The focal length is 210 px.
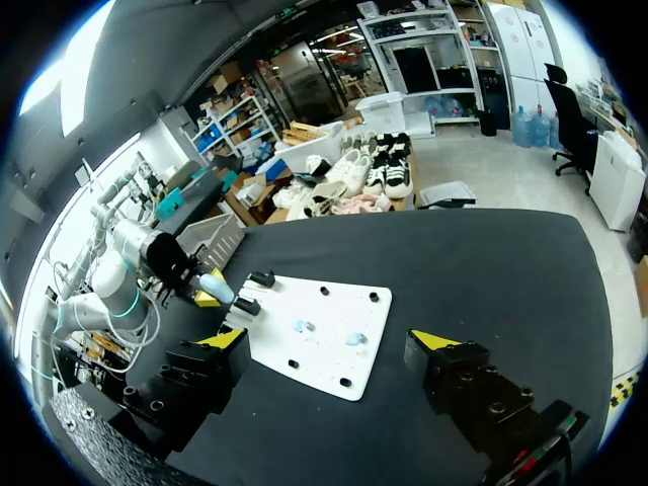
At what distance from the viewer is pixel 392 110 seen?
105.1cm

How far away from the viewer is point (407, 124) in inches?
48.71

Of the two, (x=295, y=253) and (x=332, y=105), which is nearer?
(x=295, y=253)

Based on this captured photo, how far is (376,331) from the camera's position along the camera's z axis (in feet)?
0.838

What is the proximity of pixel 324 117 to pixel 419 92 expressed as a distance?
7.480 ft

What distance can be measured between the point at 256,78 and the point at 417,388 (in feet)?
12.222

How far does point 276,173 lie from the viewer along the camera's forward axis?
2.125m

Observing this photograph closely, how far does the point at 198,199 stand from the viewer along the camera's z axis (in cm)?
133.7

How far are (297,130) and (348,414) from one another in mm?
1480

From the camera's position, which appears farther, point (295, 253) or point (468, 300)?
point (295, 253)

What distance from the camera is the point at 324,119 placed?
371.8 centimetres

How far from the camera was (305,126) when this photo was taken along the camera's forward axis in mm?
1224

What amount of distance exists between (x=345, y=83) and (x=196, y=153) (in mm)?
3993

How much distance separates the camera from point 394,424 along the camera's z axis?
17.4cm

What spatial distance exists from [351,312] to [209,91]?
4.962m

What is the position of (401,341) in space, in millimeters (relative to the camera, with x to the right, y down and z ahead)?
(91, 109, 240)

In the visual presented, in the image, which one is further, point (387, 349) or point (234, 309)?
point (234, 309)

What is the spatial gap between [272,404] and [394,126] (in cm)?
144.8

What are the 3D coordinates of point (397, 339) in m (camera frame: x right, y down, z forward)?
(0.086, 0.107, 0.243)

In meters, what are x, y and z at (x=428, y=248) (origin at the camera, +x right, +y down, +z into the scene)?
(0.158, -0.009, 0.311)

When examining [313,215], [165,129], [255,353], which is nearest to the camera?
[255,353]

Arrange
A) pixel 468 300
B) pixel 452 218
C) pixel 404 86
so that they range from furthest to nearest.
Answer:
1. pixel 404 86
2. pixel 452 218
3. pixel 468 300

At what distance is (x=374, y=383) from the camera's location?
218 millimetres
